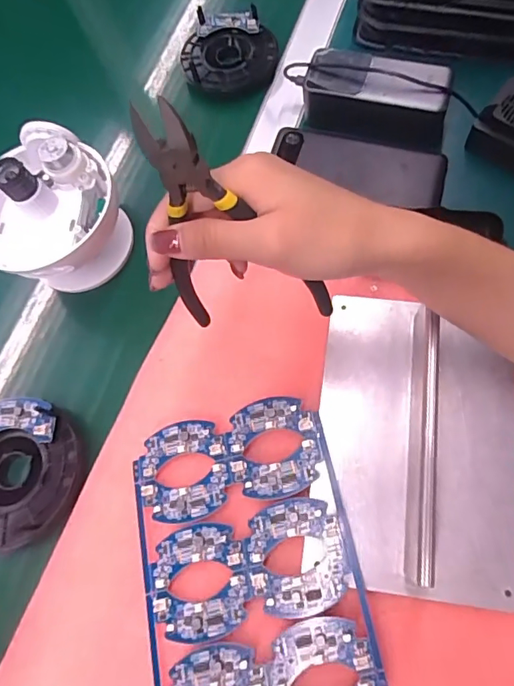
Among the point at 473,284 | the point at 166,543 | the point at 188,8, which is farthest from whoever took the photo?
the point at 188,8

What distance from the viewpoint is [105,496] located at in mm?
373

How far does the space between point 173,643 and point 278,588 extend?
2.91 inches

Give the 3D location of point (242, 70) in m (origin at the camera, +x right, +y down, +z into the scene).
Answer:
(-0.014, -0.275, 0.470)

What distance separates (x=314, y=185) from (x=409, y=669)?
0.291 m

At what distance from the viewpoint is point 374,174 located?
1.329 ft

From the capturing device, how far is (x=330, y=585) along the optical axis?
0.324 meters

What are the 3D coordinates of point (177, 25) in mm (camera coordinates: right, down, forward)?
(-161, -657, 967)

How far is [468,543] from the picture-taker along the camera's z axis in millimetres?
315

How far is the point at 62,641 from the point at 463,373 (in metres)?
0.326

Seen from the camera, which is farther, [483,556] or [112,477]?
[112,477]

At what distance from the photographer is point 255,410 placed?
0.365 m

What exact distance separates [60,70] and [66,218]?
833mm

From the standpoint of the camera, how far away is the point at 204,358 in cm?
39.3

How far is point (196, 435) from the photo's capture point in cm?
36.9

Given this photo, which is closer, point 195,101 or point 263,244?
point 263,244

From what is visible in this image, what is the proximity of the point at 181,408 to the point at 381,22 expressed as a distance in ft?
1.361

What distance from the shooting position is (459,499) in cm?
32.7

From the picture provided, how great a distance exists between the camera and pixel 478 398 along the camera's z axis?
349 mm

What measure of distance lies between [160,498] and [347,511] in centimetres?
13.0

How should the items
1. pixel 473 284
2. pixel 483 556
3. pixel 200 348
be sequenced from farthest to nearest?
pixel 200 348 → pixel 483 556 → pixel 473 284

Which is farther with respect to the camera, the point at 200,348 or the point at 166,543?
the point at 200,348

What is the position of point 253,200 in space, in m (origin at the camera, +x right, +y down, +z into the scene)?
(-0.001, -0.071, 0.234)
